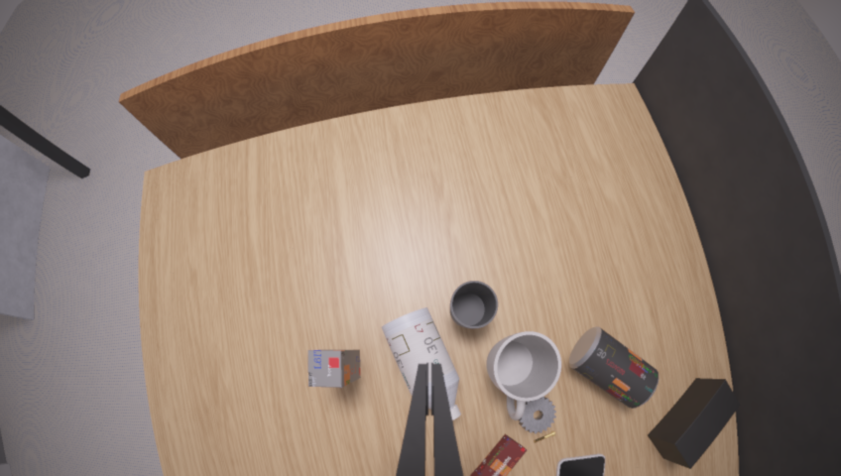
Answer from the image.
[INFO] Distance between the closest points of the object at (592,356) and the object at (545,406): 5.1 cm
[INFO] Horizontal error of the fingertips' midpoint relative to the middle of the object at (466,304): 8.4 cm
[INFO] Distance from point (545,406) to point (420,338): 19.8 cm
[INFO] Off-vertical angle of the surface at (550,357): 2 deg
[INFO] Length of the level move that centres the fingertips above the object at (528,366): 11.7 cm
